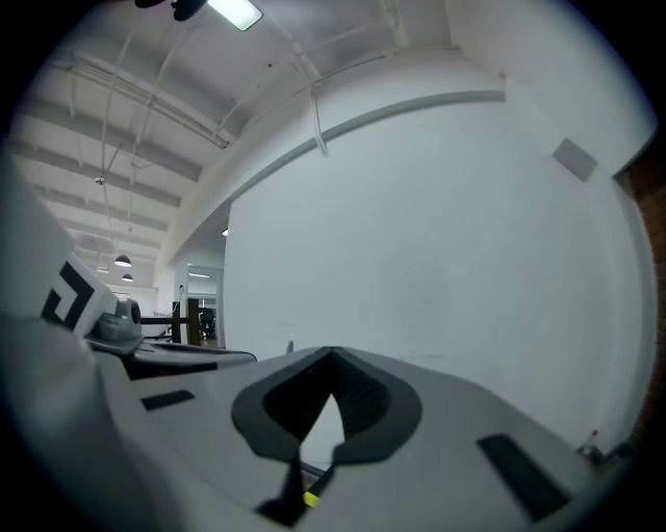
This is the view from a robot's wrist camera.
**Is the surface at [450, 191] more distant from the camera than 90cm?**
no

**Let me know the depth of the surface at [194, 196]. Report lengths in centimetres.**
~220.1cm

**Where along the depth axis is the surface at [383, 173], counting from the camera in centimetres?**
~65.9cm

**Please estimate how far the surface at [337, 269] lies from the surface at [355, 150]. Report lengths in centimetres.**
~67.4cm

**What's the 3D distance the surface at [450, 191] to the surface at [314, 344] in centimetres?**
~88.1cm

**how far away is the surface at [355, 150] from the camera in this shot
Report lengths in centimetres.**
~75.3cm

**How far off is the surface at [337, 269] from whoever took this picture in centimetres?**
~68.8cm

